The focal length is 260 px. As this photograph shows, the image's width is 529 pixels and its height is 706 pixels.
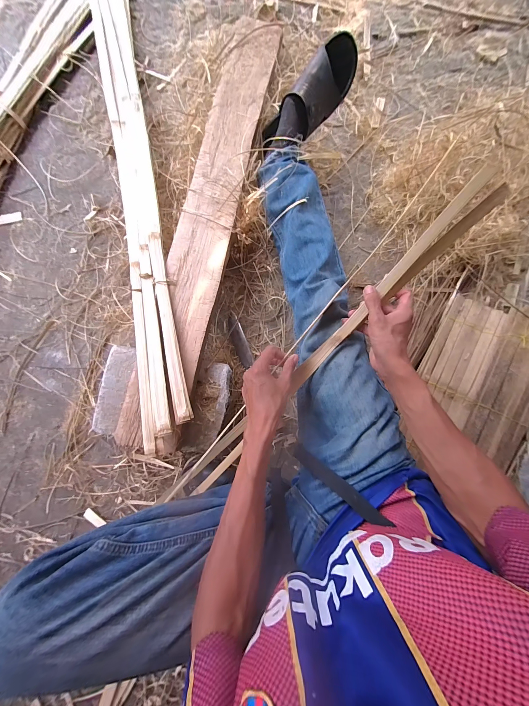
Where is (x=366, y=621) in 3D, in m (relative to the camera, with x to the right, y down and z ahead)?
(0.088, 0.231, 0.222)

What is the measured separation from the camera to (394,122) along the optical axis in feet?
2.198

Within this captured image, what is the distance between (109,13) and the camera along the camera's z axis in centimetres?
68.5

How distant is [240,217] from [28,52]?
0.745 m

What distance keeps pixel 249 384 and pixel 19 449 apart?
2.180 feet

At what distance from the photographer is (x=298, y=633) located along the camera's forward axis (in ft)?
0.764

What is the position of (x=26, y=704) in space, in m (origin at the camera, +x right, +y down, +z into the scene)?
(-0.538, 0.794, 0.582)

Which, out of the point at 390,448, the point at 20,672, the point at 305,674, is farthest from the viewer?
the point at 390,448

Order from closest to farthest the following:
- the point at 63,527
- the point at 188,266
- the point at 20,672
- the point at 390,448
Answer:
the point at 20,672 → the point at 390,448 → the point at 188,266 → the point at 63,527

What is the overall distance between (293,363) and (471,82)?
0.929 metres

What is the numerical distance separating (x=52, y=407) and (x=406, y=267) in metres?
0.861

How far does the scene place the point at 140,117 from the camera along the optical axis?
0.640m

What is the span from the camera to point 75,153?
0.721 m

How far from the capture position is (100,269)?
69.3 cm

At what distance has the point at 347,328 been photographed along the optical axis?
1.470 ft

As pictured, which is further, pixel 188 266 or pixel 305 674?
pixel 188 266

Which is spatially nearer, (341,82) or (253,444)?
(253,444)

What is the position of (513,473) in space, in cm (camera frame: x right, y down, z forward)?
(51.4, 24.8, 53.3)

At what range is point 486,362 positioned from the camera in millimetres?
562

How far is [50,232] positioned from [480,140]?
1083mm

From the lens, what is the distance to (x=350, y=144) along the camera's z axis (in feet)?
2.309

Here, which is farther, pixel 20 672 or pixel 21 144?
pixel 21 144

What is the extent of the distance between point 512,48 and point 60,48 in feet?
3.967
